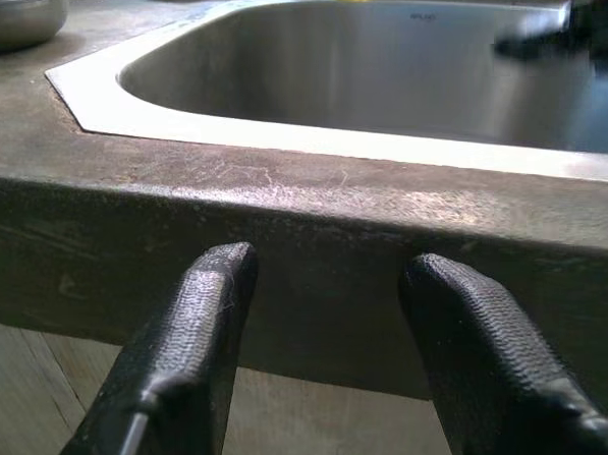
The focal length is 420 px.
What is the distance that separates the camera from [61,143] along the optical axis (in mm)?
145

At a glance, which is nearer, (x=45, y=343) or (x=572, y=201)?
(x=572, y=201)

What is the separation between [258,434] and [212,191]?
0.512 ft

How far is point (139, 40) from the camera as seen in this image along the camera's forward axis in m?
0.298

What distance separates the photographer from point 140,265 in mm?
132

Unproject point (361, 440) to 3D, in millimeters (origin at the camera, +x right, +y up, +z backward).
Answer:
(27, -102, -199)

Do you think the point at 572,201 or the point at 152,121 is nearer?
the point at 572,201

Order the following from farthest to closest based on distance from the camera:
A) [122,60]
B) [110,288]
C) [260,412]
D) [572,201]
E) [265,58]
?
[265,58]
[122,60]
[260,412]
[110,288]
[572,201]

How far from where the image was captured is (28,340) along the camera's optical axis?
0.694 ft

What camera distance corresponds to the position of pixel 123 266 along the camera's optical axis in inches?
5.28

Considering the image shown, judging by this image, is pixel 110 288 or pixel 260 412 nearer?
pixel 110 288

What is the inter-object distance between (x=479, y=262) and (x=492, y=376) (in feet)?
0.146

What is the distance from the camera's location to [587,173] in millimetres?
130

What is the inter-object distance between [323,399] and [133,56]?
228 millimetres

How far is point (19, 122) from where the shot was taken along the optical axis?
0.530 feet

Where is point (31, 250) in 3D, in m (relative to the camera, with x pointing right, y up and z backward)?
(-0.092, -0.008, -0.140)

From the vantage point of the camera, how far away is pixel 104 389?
60 millimetres

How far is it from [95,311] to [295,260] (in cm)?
8.7

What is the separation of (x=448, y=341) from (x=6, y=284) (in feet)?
0.518

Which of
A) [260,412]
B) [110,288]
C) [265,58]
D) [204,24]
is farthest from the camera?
[265,58]

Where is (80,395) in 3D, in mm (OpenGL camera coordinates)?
(-128, -97, -238)

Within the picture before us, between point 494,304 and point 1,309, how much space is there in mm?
184

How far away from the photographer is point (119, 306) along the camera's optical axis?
5.85 inches
